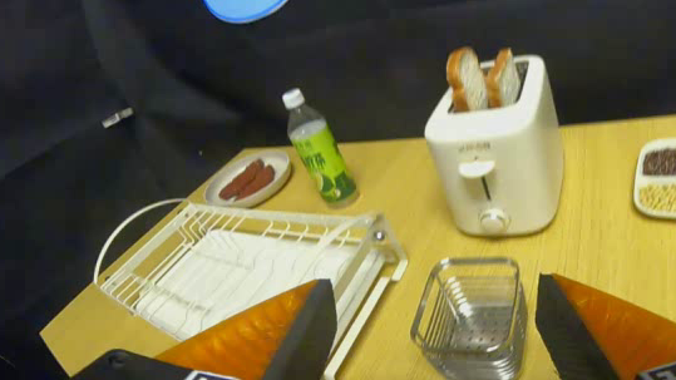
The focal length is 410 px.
> Is the white toaster at pixel (496, 153) less than 0.2 meters out from the lens?
nope
> The point at (256, 6) is how far from the camera?
0.750 meters
> Give me the depth of the point at (258, 161).
0.865 meters
> Need to know if the point at (107, 171) is further from the camera than the point at (346, 354).
yep
